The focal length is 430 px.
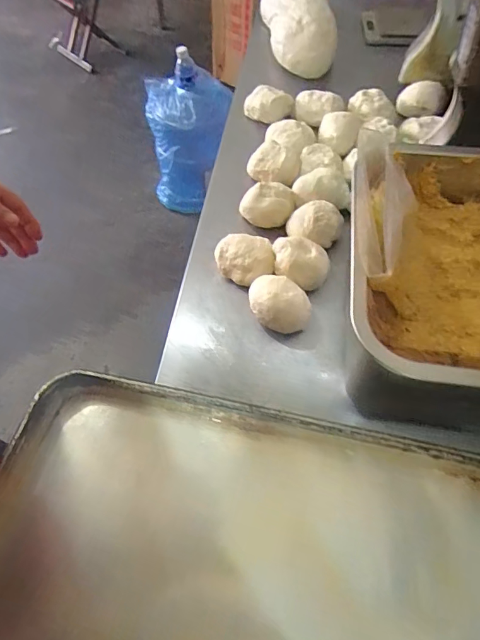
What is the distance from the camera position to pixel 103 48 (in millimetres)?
2123

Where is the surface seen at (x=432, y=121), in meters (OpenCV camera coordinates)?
(0.292, -0.301, 0.675)

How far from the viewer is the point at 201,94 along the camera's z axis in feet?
4.48

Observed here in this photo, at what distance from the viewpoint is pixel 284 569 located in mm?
348

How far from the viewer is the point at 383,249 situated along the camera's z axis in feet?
1.16

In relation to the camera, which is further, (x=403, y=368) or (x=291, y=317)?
(x=291, y=317)

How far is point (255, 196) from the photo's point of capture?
1.874ft

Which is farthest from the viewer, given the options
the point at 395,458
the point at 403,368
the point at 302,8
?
the point at 302,8

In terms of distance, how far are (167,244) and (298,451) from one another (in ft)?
4.25

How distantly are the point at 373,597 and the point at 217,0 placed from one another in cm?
222.1

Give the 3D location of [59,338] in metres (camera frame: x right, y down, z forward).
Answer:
(-0.597, 0.062, 1.413)

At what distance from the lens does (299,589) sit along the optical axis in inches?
13.41

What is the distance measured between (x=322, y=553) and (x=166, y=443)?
6.38 inches

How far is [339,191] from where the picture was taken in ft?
1.96

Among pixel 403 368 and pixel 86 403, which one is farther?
pixel 86 403

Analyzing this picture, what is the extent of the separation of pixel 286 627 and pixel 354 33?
3.186 feet

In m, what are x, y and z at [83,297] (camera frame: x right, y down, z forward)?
(-0.558, -0.081, 1.529)

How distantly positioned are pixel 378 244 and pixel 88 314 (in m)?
1.29

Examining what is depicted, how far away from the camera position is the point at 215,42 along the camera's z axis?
79.54 inches

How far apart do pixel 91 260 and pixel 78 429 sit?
1.32m

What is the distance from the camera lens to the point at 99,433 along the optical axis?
406 mm

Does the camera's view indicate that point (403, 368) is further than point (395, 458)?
No

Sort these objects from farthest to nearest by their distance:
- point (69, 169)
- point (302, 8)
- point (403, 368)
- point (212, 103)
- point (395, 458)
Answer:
1. point (69, 169)
2. point (212, 103)
3. point (302, 8)
4. point (395, 458)
5. point (403, 368)
